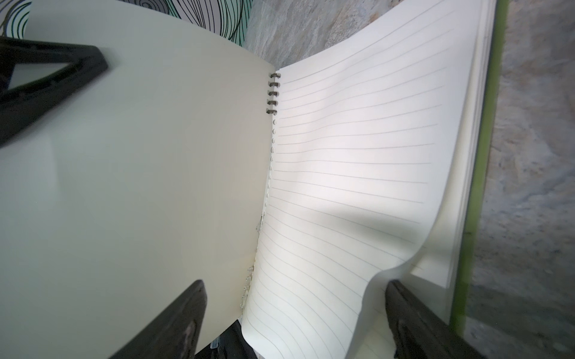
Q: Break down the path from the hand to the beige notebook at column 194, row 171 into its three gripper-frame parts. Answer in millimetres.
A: left 85, then up 15, then forward 94
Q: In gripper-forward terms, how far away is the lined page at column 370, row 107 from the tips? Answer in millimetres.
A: 77
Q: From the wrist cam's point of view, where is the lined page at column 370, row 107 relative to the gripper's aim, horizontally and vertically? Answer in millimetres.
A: right 51, then up 67
